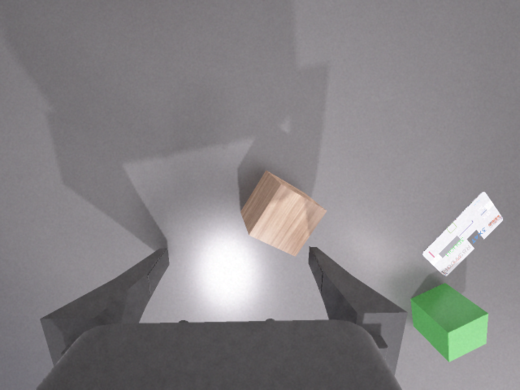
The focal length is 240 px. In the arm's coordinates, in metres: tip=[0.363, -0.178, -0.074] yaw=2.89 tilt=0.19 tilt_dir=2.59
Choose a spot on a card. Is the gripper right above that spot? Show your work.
Card: pixel (463, 234)
Going straight down, the gripper lands at: (236, 245)
Error right in the image ≈ 0.238 m
Error up in the image ≈ -0.016 m (as if seen from straight overhead; perspective puts the point's pixel above the landing spot)
Image right, in the arm's axes = (cos(yaw), sin(yaw)) = (cos(2.89), sin(2.89)) = (-0.969, 0.249)
Image up, in the arm's axes = (-sin(yaw), cos(yaw)) = (-0.249, -0.969)
Move = error right × image right + error up × image up = 0.238 × (-0.969, 0.249) + (-0.016) × (-0.249, -0.969) = (-0.227, 0.075) m
Target = tip + move = (0.363, -0.178) + (-0.227, 0.075) = (0.136, -0.103) m
Length of the move = √((-0.227)² + 0.075²) = 0.239 m
Lined up (within 0.02 m)? 0.239 ≥ 0.02, so no
